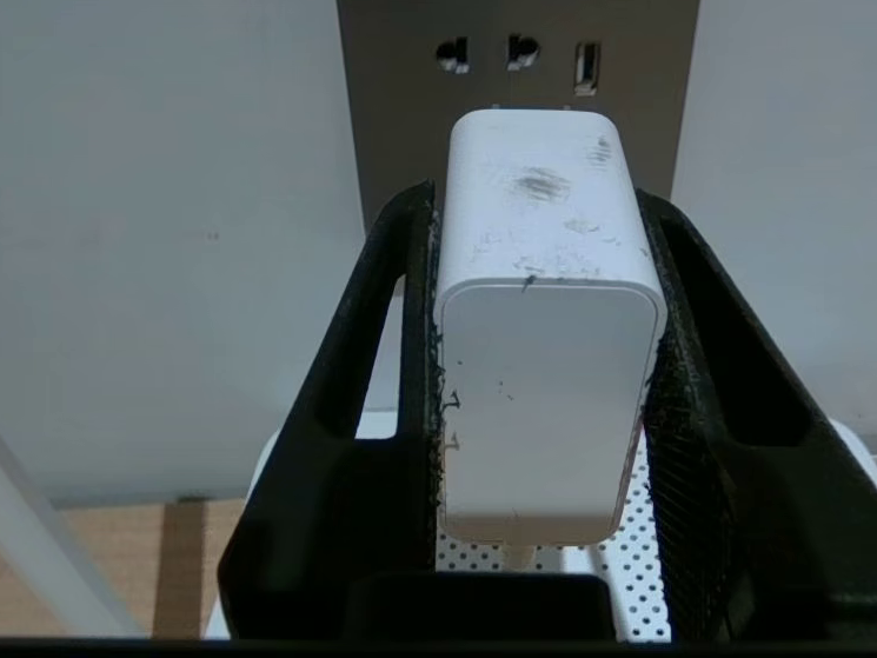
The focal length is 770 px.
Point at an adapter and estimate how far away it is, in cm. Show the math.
Location: (547, 330)
Endpoints: (438, 327), (665, 327)
Apparent span = 665 − 438 = 227 px
True span ≈ 2.9 cm
Depth = focal length × true span / apparent span = 770 × 2.9 / 227 = 9.8 cm
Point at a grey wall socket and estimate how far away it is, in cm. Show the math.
Location: (525, 21)
Endpoints: (348, 97), (689, 60)
Apparent span = √((689 − 348)² + (97 − 60)²) = 343 px
True span ≈ 8.3 cm
Depth = focal length × true span / apparent span = 770 × 8.3 / 343 = 18.6 cm
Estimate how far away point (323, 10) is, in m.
0.182
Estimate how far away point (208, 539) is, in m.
0.271
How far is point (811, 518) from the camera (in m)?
0.072
